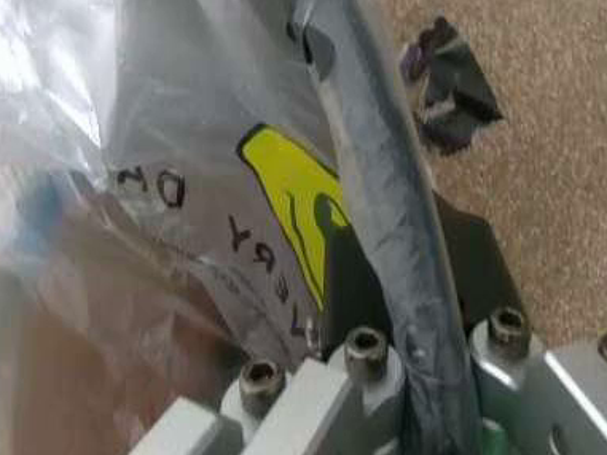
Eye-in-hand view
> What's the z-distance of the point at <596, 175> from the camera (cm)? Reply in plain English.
Relative to the camera, the point at <596, 175> sits at a depth of 26.9 centimeters.
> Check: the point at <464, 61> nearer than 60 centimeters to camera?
yes
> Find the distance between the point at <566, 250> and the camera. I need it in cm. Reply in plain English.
The distance from the camera to the point at <566, 250> is 27.4 centimeters.
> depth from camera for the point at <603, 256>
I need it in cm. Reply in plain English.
The depth of the point at <603, 256> is 26.4 centimeters.
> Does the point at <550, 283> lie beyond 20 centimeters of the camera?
yes
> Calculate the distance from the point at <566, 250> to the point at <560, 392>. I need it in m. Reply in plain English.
From the point at <566, 250> to the point at <560, 392> it is 0.227 meters.
